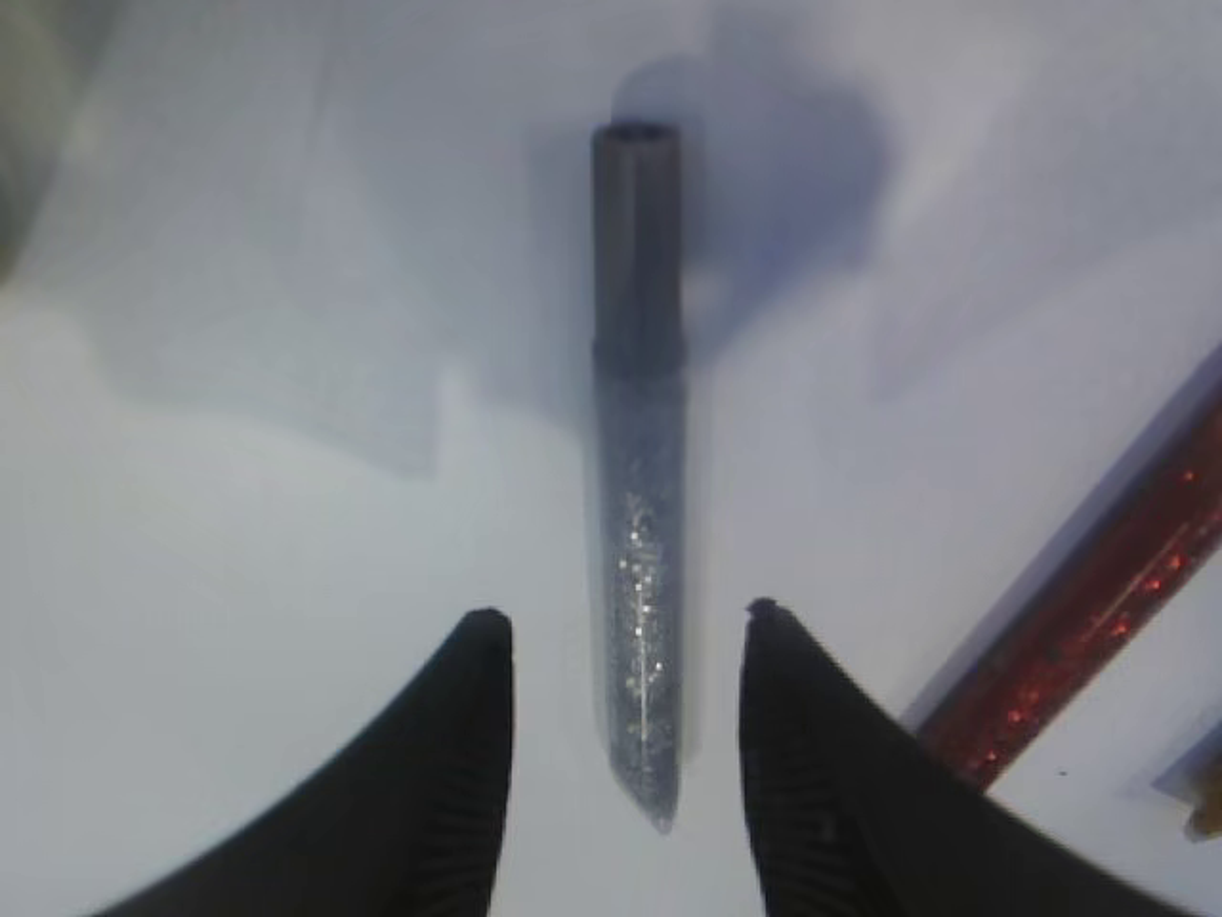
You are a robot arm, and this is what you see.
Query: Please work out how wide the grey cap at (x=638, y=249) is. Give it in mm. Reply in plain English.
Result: A grasp on the grey cap at (x=638, y=249) requires a jaw opening of about 12 mm.
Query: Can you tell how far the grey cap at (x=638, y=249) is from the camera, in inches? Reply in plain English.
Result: The distance between the lens and the grey cap at (x=638, y=249) is 5 in.
